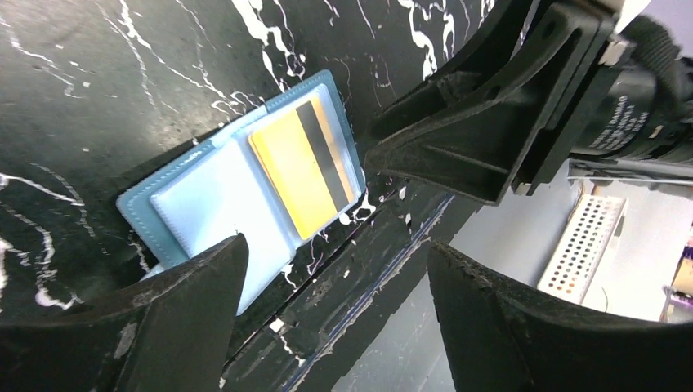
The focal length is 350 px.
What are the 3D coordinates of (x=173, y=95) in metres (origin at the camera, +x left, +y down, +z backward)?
(0.087, -0.054, -0.184)

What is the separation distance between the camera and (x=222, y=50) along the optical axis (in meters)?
0.20

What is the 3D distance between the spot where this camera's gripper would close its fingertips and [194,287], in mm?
66

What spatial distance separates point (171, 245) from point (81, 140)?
64 mm

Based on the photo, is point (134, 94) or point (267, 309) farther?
point (267, 309)

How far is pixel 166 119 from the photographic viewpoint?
184mm

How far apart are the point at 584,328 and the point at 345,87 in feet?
0.78

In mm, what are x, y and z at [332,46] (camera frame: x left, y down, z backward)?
(6, -107, -246)

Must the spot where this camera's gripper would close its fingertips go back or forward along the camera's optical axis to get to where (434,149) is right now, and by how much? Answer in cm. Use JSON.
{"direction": "forward", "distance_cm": 4.7}

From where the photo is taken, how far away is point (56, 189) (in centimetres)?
15.9

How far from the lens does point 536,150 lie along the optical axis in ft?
0.63

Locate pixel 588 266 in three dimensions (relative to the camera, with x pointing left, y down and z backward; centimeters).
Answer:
(-50.1, 13.5, -70.4)

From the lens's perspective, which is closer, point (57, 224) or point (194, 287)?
point (194, 287)

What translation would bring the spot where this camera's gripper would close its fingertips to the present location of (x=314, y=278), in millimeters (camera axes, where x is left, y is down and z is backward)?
(19, 47, -140)

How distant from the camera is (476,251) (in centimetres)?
48.8

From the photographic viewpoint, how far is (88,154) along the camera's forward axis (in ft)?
0.54

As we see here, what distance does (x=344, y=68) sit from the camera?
0.846 feet

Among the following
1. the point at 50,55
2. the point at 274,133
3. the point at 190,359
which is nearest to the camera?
the point at 190,359

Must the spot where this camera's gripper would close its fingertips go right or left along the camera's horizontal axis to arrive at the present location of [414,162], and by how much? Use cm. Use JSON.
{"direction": "right", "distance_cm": 4.6}

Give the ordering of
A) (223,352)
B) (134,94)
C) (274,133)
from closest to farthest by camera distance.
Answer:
(223,352) → (134,94) → (274,133)

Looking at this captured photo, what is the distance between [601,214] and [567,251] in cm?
13.1

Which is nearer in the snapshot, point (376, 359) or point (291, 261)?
point (291, 261)

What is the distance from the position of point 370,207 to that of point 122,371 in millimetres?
260

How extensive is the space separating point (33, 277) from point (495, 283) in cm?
19.5

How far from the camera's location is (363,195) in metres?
0.30

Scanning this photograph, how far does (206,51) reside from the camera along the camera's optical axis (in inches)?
7.50

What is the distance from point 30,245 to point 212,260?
0.361ft
